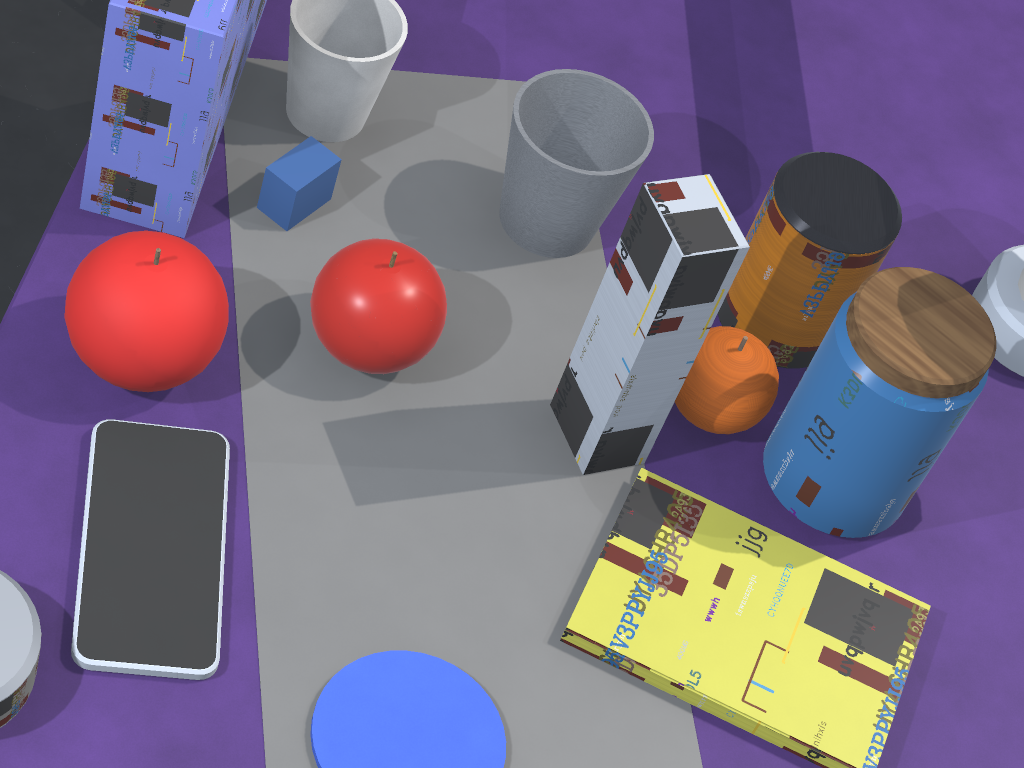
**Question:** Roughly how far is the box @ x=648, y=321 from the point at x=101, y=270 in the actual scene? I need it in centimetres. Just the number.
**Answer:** 27.5

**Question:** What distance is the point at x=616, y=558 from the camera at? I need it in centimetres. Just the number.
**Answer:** 118.6

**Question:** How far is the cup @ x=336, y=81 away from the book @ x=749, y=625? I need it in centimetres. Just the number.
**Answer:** 38.3

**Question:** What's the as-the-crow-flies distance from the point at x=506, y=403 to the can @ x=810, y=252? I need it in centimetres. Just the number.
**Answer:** 18.4

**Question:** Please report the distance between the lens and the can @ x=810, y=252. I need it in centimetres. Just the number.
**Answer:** 123.6

